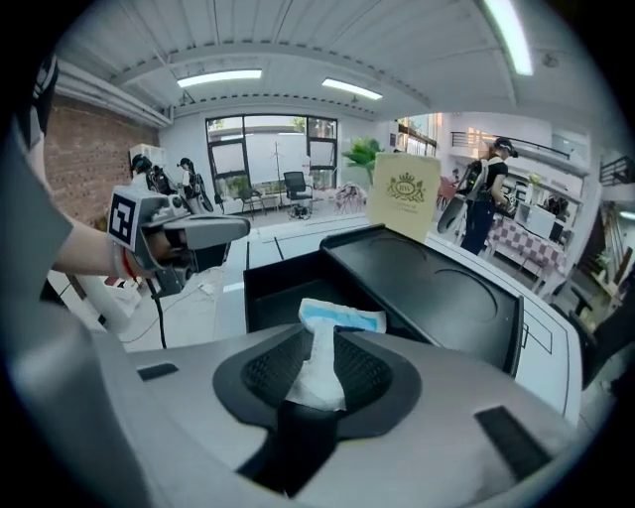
Operator: Pick the farther one: the spot at pixel 323,204 or the box at 437,289.
Robot: spot at pixel 323,204
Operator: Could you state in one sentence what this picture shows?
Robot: The picture shows a gripper's view of a white and light blue object near a black container and a cream-coloured bag or box on a white surface, with people in the room beyond.
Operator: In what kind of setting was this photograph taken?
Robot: It was taken indoors, in a bright, spacious room with a white ceiling and strip lights.
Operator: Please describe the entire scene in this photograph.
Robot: A wide-angle view from a gripper shows a white and light blue object in front of a black open container with a flat black lid or tray beside it, and a cream-coloured bag or box bearing an emblem stands behind them. Another hand-held gripper with a black-and-white square marker is on the left. In the background, several people wearing dark caps are in a bright room with large windows, chairs, plants and a table with a checkered cloth.
